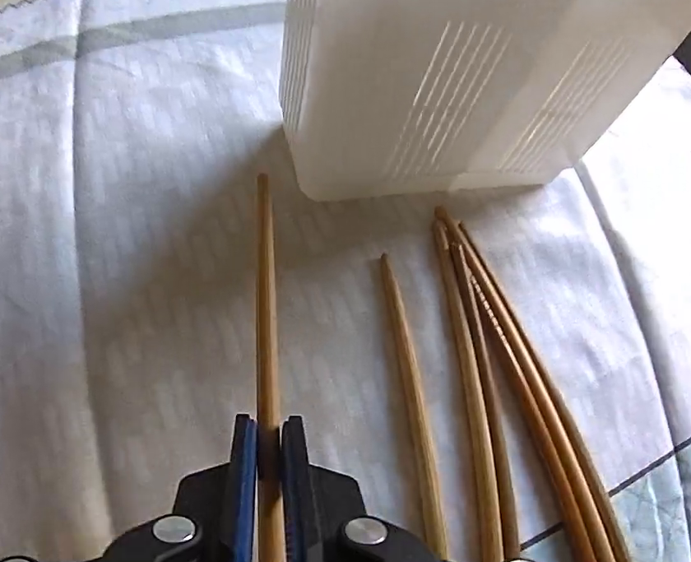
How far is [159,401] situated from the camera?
160 mm

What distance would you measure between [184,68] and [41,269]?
11.9 centimetres

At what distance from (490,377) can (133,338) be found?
13.3cm

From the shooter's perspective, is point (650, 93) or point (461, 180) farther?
point (650, 93)

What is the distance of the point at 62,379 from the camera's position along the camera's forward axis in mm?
155

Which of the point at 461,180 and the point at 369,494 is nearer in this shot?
the point at 369,494

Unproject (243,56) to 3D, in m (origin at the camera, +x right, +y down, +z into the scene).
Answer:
(-0.048, -0.113, 0.232)

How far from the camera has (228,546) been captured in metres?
0.073

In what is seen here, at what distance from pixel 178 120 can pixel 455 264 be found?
13.4cm

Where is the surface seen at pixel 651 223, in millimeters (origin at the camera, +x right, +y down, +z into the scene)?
(174, -34, 246)

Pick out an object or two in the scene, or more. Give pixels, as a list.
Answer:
- plain light wooden chopstick (267, 312)

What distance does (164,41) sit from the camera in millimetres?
229

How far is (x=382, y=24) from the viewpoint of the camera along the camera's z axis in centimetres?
12.0

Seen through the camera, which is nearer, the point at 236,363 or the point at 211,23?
the point at 236,363

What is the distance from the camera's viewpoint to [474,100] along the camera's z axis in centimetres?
15.9

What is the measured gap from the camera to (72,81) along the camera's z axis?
0.208 m

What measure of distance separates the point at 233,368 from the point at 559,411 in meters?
0.129

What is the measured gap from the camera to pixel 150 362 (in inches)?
6.49
